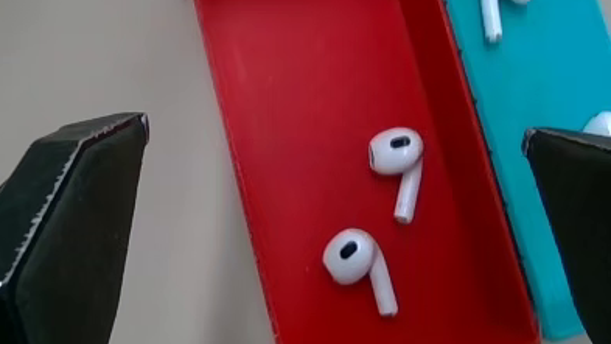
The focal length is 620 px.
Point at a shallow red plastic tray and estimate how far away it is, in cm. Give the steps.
Position in the image: (272, 41)
Endpoints: (237, 175), (473, 108)
Apparent span = √((473 − 237)² + (175 − 108)²) = 245 px
Real span ≈ 7.9 cm
Distance from the camera = focal length × real span ÷ apparent span = 620 × 7.9 ÷ 245 = 20.0 cm
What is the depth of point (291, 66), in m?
0.211
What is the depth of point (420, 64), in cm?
21.5
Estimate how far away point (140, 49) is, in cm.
20.4
